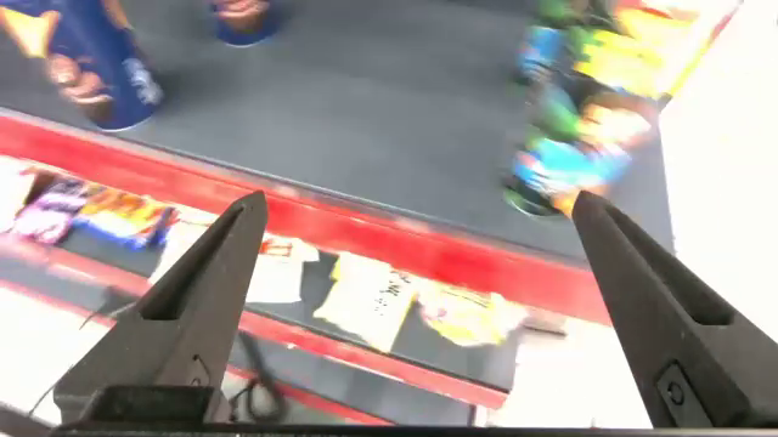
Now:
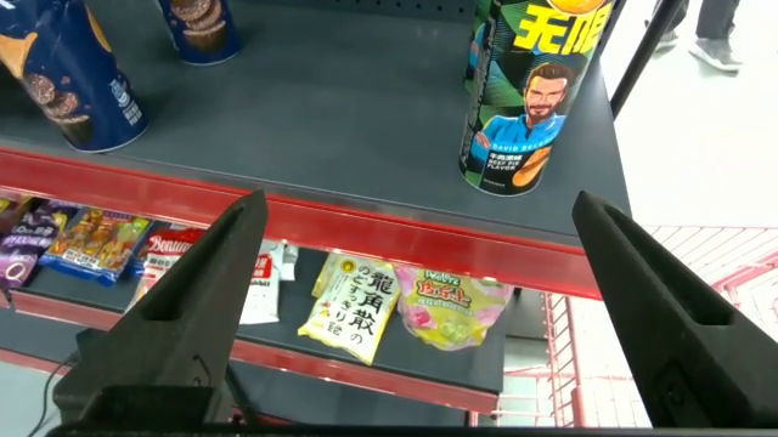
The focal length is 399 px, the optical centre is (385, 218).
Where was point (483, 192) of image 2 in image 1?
[519, 211]
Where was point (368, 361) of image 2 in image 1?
[383, 347]
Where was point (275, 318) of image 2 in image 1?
[296, 297]
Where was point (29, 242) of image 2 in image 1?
[63, 201]
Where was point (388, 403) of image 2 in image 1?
[399, 383]
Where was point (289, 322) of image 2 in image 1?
[308, 301]
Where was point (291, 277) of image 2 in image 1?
[315, 258]
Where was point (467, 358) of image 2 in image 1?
[480, 355]
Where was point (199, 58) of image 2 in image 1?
[231, 39]
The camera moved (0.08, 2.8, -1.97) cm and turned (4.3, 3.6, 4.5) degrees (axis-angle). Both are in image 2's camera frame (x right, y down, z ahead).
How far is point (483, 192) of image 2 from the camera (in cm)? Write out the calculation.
Same point in image 1: (519, 211)
Lens distortion: small
Corrected for the turn = (519, 211) rotated by (-4.3, -3.6, -4.5) degrees = (492, 231)
Parallax in y = 231 − 192 = 39 px
Pixels from centre = 231 − 218 = 13 px
Depth = (focal length × move down − pixels from centre × move ahead) ÷ parallax = (399 × 2.8 − 13 × (-1.97)) ÷ 39 = (1117.2 − (-25.61)) ÷ 39 = 1142.81 ÷ 39 = 29.3 cm
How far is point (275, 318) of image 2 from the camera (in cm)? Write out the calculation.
Same point in image 1: (296, 297)
Lens distortion: small
Corrected for the turn = (296, 297) rotated by (-4.3, -3.6, -4.5) degrees = (275, 338)
Parallax in y = 338 − 318 = 20 px
Pixels from centre = 338 − 218 = 120 px
Depth = (focal length × move down − pixels from centre × move ahead) ÷ parallax = (399 × 2.8 − 120 × (-1.97)) ÷ 20 = (1117.2 − (-236.4)) ÷ 20 = 1353.6 ÷ 20 = 67.7 cm
